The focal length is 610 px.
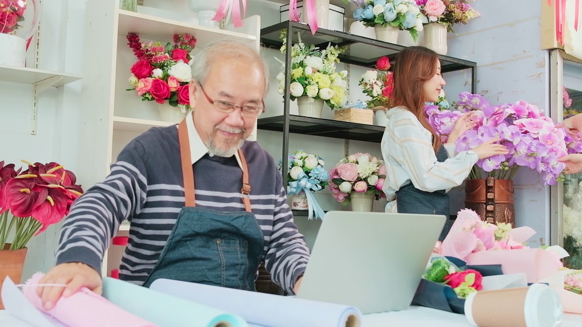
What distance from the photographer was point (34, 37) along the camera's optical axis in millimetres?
2592

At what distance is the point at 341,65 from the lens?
356 cm

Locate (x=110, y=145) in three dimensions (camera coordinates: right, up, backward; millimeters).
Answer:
(-703, 72, -2373)

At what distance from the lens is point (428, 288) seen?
1.26 m

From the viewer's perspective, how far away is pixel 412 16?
3303 millimetres

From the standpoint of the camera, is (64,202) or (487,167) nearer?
(64,202)

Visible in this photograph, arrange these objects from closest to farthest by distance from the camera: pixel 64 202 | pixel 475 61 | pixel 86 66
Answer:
pixel 64 202 → pixel 86 66 → pixel 475 61

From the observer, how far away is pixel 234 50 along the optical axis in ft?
4.74

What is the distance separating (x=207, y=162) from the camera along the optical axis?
1.49m

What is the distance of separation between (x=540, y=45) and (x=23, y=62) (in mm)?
2670

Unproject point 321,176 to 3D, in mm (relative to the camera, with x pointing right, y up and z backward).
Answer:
(156, -68, -3090)

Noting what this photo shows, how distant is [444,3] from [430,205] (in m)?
1.39

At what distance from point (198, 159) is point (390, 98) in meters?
1.68

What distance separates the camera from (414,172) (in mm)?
2697

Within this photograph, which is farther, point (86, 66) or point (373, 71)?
point (373, 71)

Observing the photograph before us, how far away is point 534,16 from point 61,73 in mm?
2578

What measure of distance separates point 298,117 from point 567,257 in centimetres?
166

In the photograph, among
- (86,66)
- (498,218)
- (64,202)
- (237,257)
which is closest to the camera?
(237,257)

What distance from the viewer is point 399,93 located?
2.89m

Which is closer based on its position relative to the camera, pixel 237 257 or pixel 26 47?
pixel 237 257

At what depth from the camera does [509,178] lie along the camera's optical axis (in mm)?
3281

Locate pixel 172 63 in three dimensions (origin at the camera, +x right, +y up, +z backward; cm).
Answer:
(-51, 42, -259)

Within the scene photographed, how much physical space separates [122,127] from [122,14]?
48 centimetres
